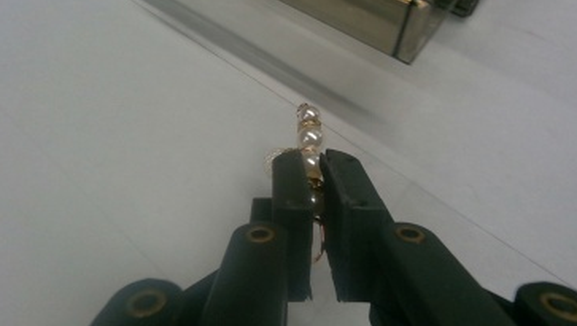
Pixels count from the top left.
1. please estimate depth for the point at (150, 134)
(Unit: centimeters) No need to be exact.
16 cm
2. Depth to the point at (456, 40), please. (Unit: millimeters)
178 mm
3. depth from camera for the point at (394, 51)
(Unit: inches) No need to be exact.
5 in
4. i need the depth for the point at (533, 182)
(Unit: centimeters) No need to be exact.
14 cm
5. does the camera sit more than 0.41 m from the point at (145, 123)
no
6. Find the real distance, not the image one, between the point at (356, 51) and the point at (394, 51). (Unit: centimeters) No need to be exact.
5 cm
